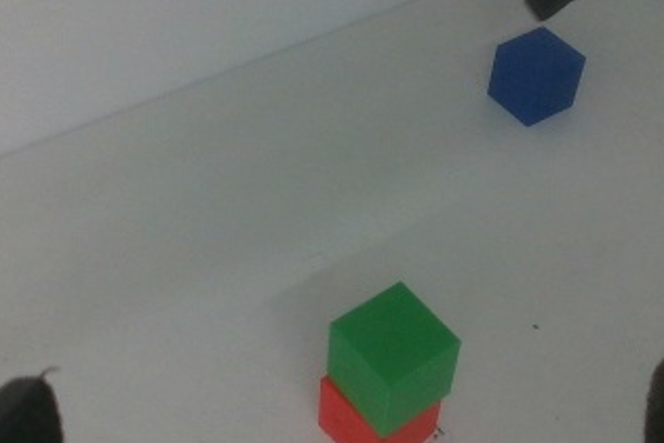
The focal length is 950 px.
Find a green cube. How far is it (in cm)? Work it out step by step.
Position in the image: (393, 342)
Edges: (342, 391), (441, 322)
Size in the image = sqrt((441 - 342)**2 + (391 - 322)**2) = 121 px
Actual size ~ 6.5 cm
Distance = focal length * actual size / size in the image = 950 * 6.5 / 121 = 51.0 cm
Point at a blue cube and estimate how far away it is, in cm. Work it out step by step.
Position in the image: (538, 62)
Edges: (499, 46), (571, 104)
Size in the image = sqrt((571 - 499)**2 + (104 - 46)**2) = 92 px
Actual size ~ 7.3 cm
Distance = focal length * actual size / size in the image = 950 * 7.3 / 92 = 75.4 cm
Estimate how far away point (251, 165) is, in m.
0.72
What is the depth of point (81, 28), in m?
0.70
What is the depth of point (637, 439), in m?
0.56
